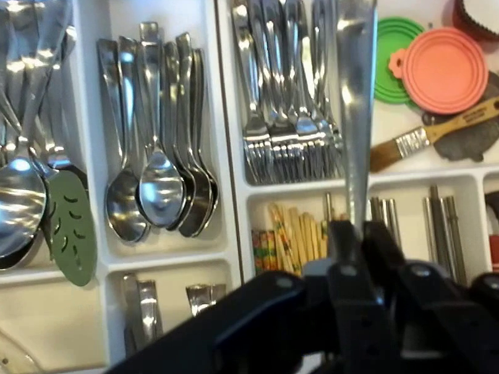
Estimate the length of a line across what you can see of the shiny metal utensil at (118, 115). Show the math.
True size ~ 19.8 cm
Opposite edges: (113, 41), (129, 242)
Size in the image = sqrt((129 - 113)**2 + (242 - 41)**2) = 202 px
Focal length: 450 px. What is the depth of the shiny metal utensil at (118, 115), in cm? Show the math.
Depth = focal length * true size / size in the image = 450 * 19.8 / 202 = 44.1 cm
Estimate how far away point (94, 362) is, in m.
0.43
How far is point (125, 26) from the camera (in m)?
0.46
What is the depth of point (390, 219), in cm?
47.1
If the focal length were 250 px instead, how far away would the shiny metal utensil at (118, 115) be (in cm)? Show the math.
Depth = focal length * true size / size in the image = 250 * 19.8 / 202 = 24.5 cm
